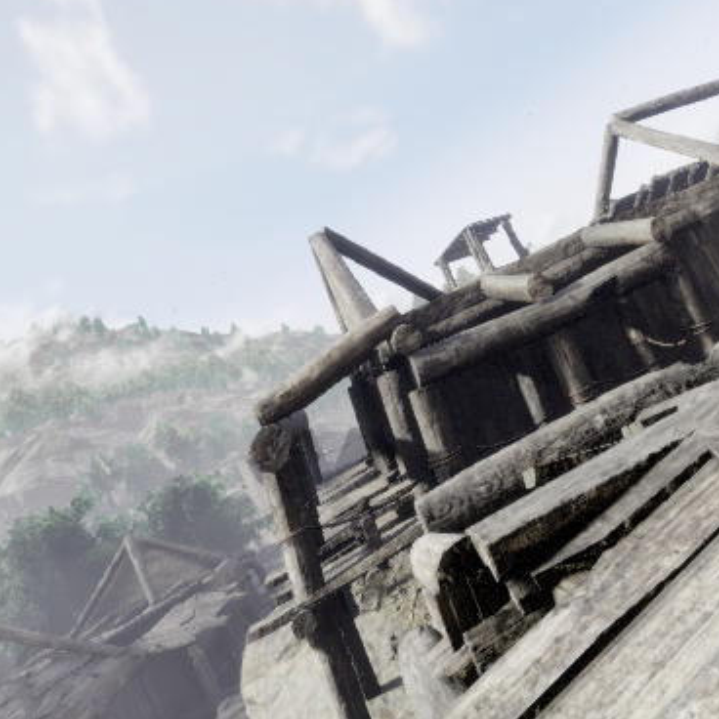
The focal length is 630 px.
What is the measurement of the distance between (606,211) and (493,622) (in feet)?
61.3

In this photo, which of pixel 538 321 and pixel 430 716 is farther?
pixel 538 321

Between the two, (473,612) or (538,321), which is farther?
(538,321)

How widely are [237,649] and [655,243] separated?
24.2 metres

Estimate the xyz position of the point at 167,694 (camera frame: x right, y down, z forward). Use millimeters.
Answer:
(-6810, 12259, 26483)

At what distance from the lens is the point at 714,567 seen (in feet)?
7.94

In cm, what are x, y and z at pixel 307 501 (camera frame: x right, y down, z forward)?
(-79, 239, 1151)

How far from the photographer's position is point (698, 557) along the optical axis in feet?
8.33

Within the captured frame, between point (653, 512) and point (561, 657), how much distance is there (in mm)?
943

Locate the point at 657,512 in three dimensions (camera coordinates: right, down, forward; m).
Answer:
(1.50, 0.76, 3.03)

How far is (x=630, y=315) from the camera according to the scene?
11.4 metres

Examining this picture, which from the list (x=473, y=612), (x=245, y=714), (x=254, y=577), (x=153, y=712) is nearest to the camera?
(x=473, y=612)

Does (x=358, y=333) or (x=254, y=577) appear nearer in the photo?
(x=358, y=333)

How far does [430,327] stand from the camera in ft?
37.5

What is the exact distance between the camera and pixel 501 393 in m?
11.4

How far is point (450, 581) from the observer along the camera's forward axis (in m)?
3.46

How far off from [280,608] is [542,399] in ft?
39.3

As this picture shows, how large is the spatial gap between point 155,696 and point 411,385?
20077 mm

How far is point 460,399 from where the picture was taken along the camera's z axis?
447 inches

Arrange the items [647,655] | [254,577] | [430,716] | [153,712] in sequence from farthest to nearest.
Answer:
[254,577] → [153,712] → [430,716] → [647,655]

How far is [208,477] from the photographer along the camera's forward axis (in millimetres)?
52040

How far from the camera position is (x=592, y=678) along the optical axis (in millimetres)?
2407

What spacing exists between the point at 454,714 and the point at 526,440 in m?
3.13
